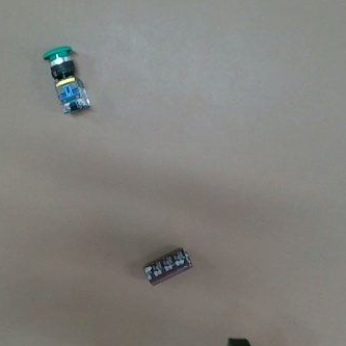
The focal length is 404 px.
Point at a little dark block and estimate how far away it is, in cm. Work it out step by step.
Position in the image: (169, 265)
Endpoints: (146, 277), (189, 255)
Apparent size = sqrt((189 - 146)^2 + (277 - 255)^2) = 48 px
Actual size ≈ 6.6 cm
Depth = focal length * actual size / apparent size = 404 * 6.6 / 48 = 55.5 cm
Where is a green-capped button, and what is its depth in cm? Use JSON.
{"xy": [64, 80], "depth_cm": 49.2}
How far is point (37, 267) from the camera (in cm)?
58.9
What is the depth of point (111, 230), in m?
0.570
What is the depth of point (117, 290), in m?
0.590
